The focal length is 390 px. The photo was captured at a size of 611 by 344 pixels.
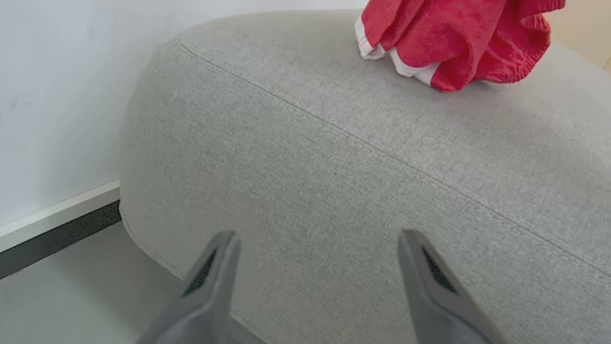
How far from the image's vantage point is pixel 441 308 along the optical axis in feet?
0.257

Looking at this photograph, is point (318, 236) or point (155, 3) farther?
point (155, 3)

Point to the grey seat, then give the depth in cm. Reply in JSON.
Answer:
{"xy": [436, 171], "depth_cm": 27.3}

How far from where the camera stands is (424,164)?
27.5 centimetres

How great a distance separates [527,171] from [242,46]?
0.250 metres

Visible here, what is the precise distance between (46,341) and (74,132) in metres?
0.242

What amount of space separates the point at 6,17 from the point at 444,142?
0.397m

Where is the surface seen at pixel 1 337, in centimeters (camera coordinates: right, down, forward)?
(-33.1, 17.9, 39.9)

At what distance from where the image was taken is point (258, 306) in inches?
13.59

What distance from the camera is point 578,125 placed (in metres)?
0.344

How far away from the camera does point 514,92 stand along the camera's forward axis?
1.219 ft

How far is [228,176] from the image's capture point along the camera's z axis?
0.321 m

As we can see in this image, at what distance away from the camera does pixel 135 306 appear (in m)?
0.479

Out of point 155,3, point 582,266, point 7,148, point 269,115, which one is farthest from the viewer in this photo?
point 155,3

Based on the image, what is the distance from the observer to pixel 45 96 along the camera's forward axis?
1.380 ft

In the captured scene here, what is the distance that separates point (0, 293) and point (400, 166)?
482 millimetres

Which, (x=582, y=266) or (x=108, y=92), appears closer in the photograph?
(x=582, y=266)

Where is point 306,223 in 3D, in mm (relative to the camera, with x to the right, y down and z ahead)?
(1, 39, 294)
